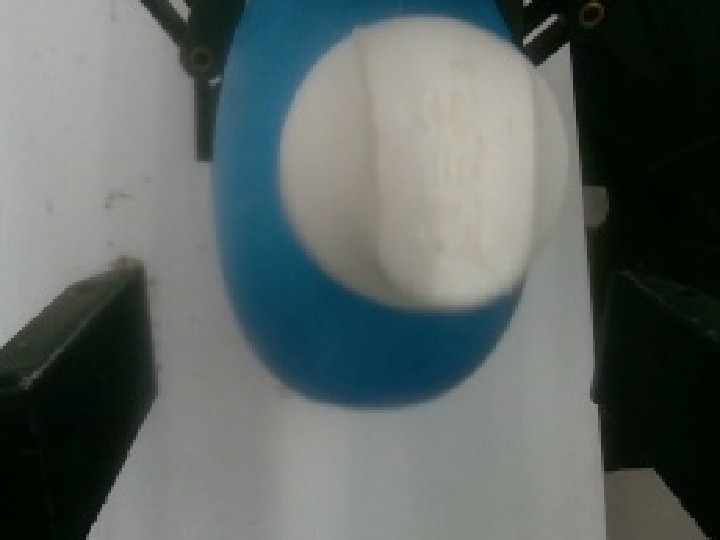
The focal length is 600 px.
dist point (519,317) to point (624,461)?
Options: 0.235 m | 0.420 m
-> 0.235 m
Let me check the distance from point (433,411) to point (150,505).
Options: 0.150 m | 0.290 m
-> 0.150 m
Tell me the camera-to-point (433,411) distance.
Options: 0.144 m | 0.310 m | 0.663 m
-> 0.310 m
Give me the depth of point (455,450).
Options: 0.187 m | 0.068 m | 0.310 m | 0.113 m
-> 0.310 m
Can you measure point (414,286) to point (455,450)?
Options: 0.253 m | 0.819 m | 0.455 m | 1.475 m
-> 0.253 m
